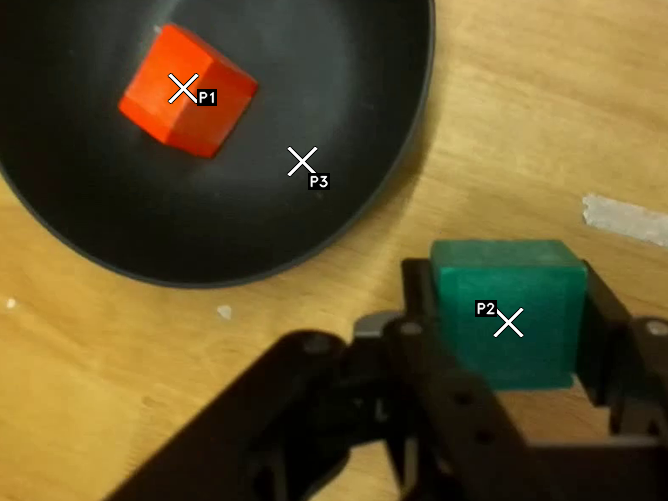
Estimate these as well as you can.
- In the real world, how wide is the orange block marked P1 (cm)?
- 4.3 cm
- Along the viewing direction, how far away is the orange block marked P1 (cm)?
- 23.4 cm
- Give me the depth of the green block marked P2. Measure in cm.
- 15.0 cm
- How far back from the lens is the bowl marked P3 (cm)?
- 26.8 cm
